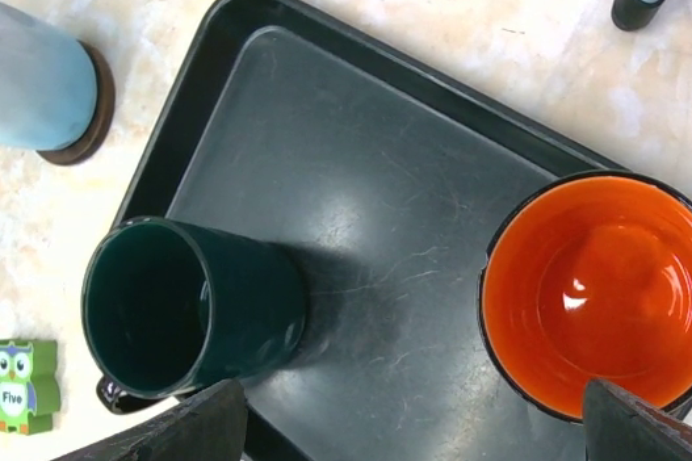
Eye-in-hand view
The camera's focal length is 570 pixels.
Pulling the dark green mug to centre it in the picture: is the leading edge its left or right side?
right
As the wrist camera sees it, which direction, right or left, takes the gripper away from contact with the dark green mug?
right
